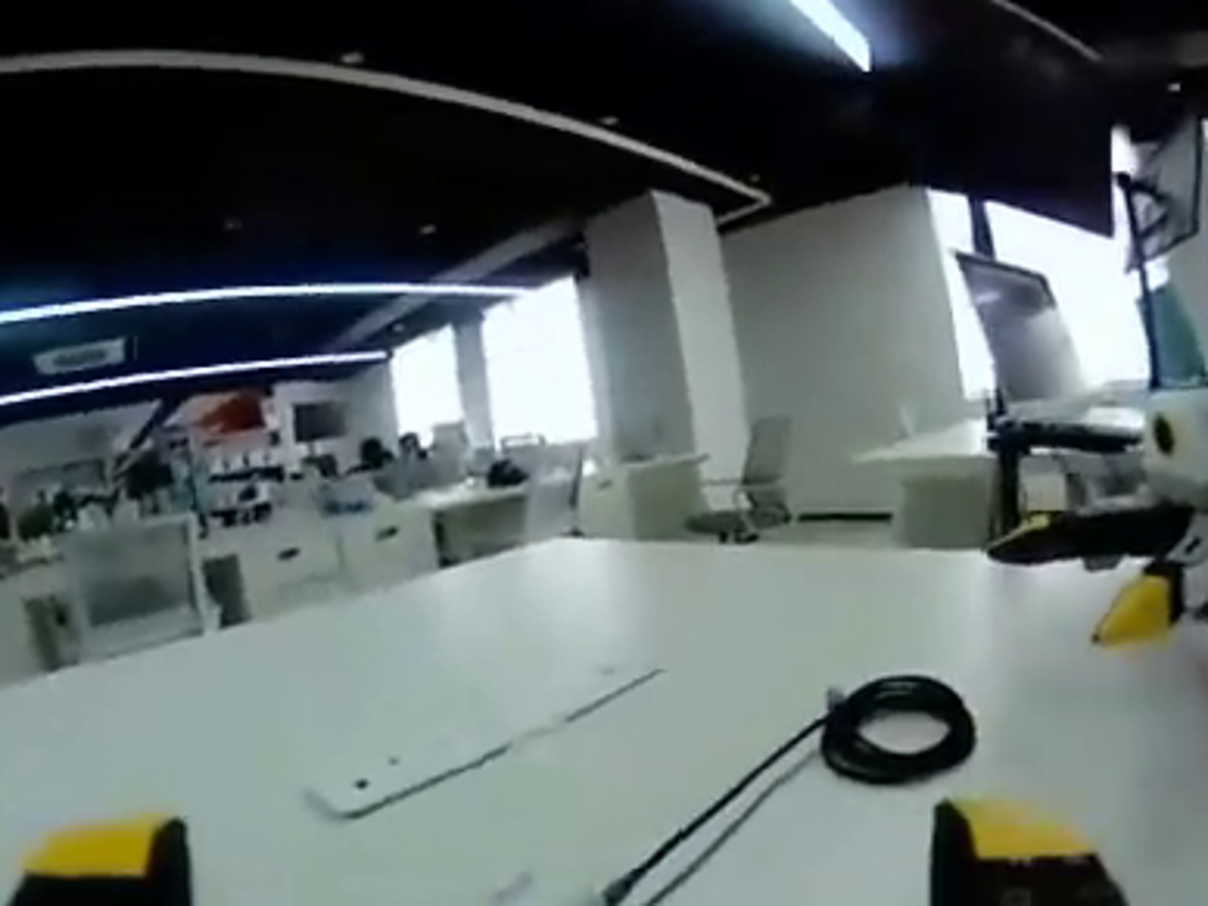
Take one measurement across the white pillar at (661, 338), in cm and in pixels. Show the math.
Actual size ≈ 105.0 cm
Edges: (590, 349), (732, 328)
Size in pixels = √((732 - 590)² + (349 - 328)²) = 144 px
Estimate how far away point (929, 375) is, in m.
4.071
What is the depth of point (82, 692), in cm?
58.6
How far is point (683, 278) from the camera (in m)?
4.243
